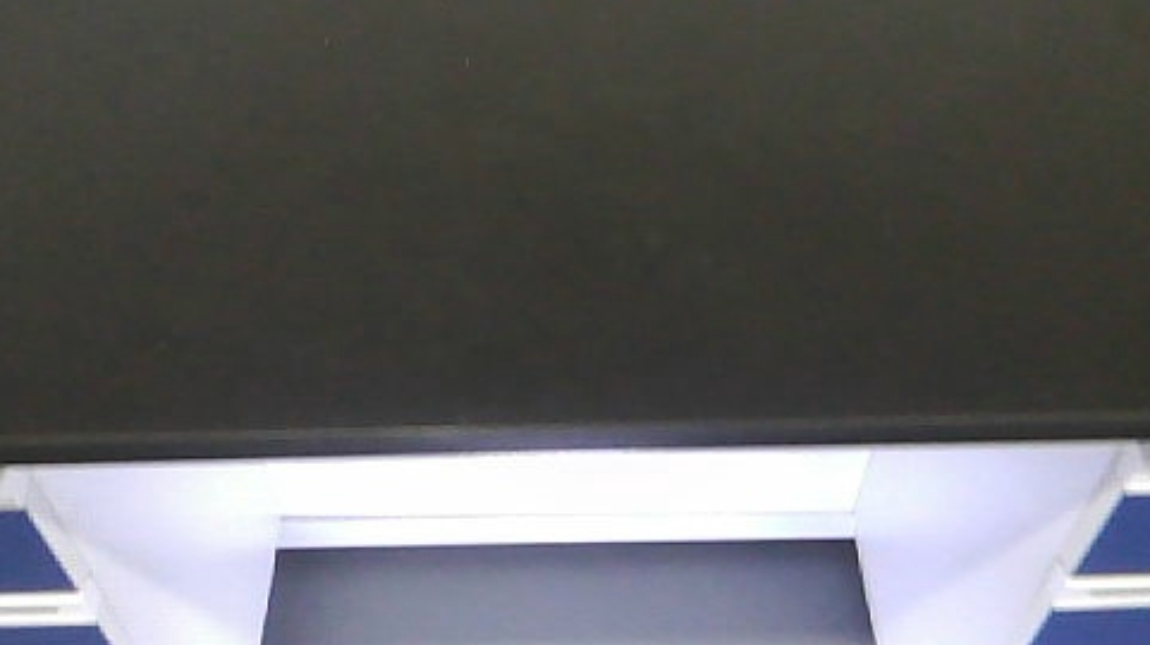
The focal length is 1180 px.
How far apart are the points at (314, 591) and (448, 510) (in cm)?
20.6
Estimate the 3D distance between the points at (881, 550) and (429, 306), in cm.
76.5
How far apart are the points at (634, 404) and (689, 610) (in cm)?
81.2
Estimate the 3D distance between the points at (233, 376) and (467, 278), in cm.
15.0
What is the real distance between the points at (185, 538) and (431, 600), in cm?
46.1
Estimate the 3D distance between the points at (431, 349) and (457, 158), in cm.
16.9
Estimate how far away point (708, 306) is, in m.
0.71
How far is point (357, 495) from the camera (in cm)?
138.0
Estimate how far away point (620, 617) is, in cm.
142.2
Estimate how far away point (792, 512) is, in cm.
139.5
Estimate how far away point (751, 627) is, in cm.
141.1
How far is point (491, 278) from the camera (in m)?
0.72
